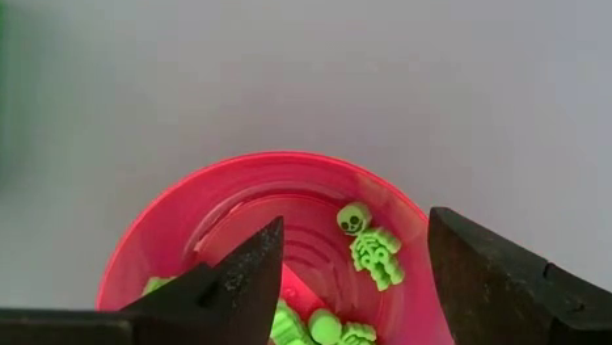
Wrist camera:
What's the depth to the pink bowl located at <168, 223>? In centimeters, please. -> roughly 14.7 cm
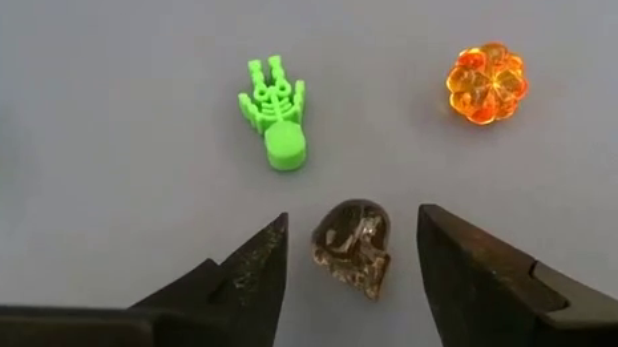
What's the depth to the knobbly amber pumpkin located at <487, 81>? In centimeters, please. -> roughly 12.4 cm
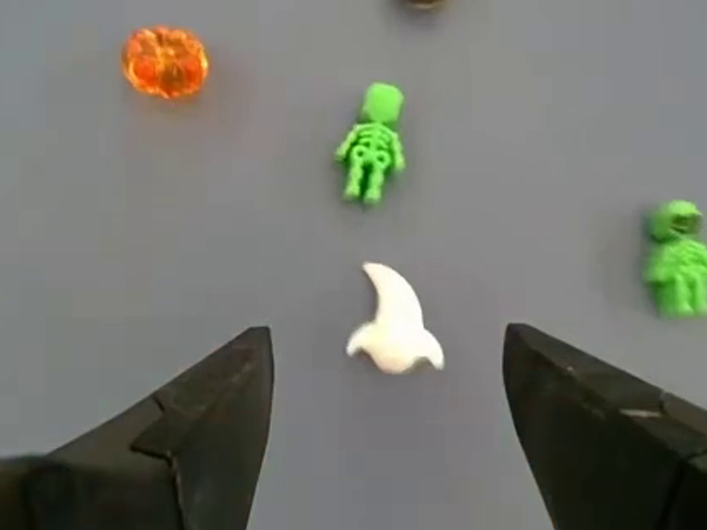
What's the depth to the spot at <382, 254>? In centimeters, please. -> roughly 16.3 cm
